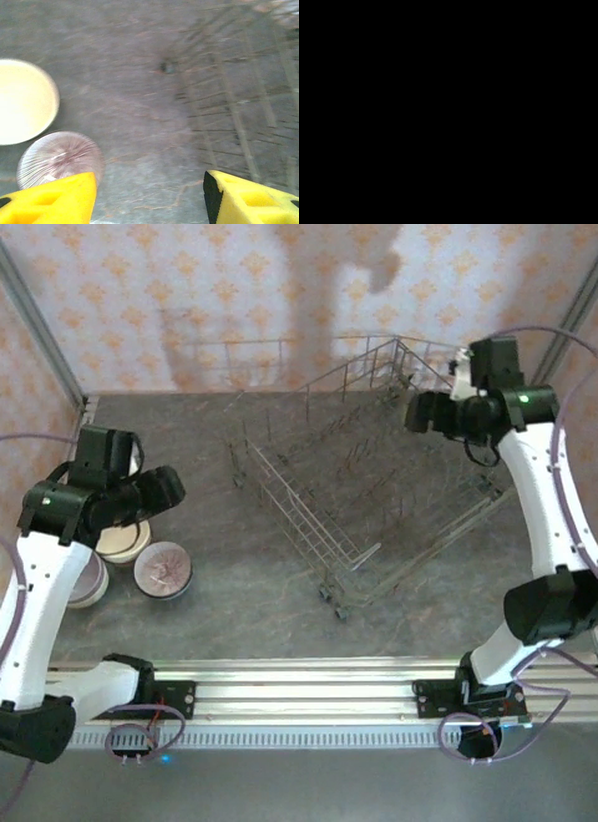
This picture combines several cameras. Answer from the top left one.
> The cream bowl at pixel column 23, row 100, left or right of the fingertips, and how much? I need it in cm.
20.4cm to the left
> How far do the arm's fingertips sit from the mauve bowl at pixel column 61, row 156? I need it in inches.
10.0in
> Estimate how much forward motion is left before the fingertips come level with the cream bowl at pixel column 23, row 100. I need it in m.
0.201m
